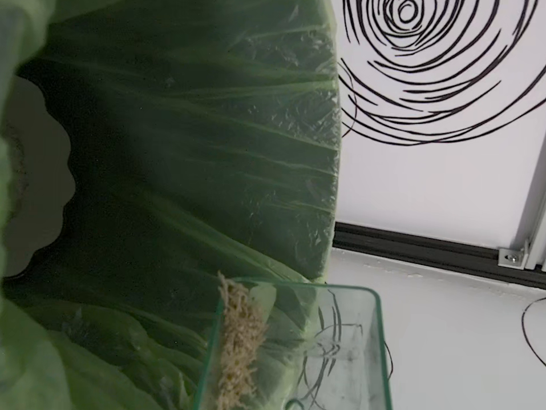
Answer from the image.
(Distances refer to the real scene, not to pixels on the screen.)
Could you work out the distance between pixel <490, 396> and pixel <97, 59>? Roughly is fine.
Around 50 cm.
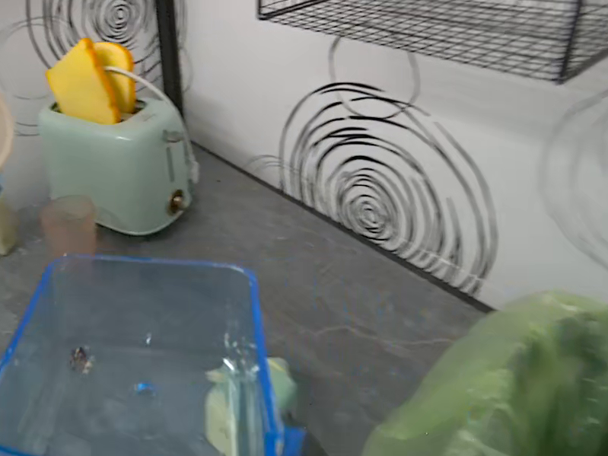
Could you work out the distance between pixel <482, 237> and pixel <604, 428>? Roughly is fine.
Around 39 cm.
